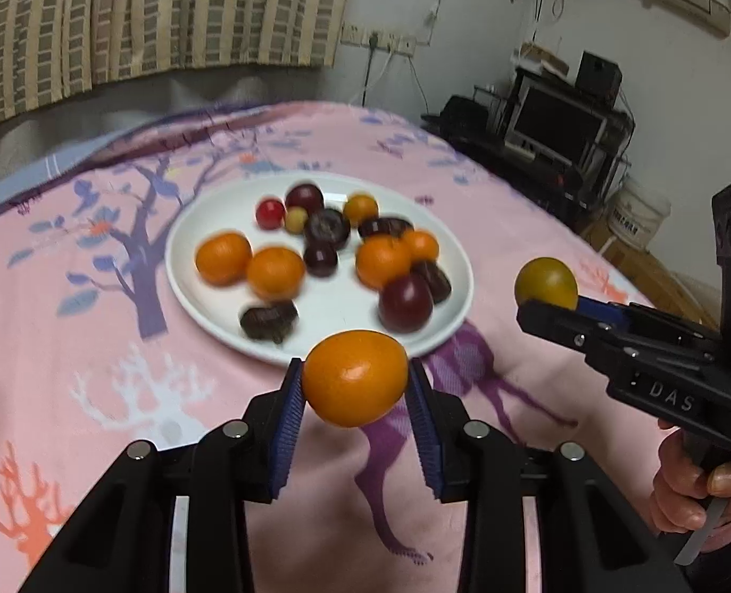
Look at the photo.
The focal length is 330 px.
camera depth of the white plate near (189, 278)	218 millimeters
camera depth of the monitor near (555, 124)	1158 millimeters
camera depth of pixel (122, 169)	332 millimeters
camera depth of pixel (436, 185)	458 millimeters
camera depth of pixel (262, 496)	63 millimeters
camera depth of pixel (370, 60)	1005 millimeters
